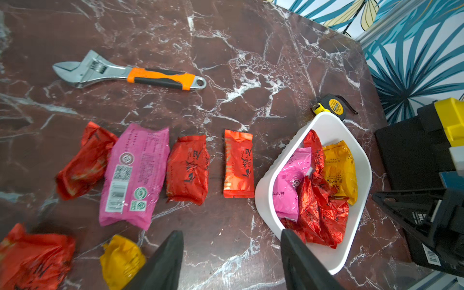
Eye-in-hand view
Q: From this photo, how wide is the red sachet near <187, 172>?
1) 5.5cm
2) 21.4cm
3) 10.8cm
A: 1
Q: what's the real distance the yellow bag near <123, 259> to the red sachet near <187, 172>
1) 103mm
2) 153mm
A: 1
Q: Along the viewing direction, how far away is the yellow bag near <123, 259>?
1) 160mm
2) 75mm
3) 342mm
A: 1
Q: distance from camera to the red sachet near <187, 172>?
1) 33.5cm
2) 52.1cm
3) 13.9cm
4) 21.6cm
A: 4
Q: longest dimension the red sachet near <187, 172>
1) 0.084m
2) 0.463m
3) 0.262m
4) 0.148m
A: 1
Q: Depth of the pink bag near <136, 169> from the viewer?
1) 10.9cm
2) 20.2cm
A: 2
